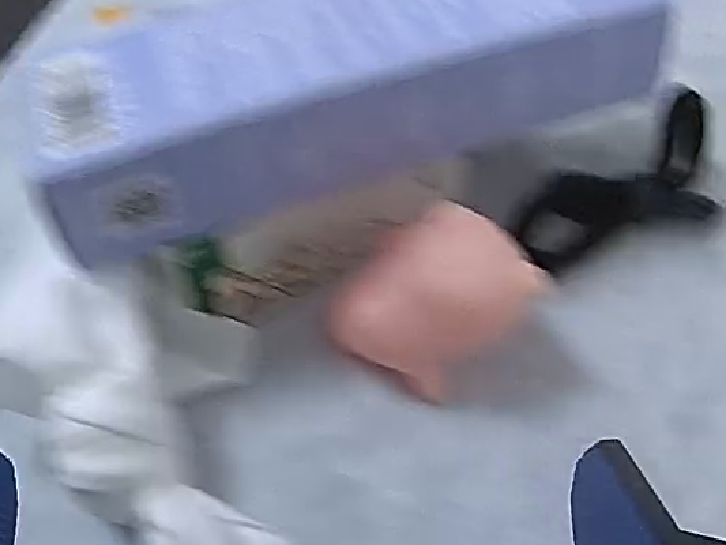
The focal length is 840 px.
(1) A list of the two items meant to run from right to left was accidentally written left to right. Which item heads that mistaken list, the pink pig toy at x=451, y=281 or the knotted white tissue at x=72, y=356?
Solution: the knotted white tissue
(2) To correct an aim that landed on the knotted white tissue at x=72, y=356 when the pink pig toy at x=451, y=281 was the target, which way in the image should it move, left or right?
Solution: right
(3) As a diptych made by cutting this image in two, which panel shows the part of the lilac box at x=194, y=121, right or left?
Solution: left
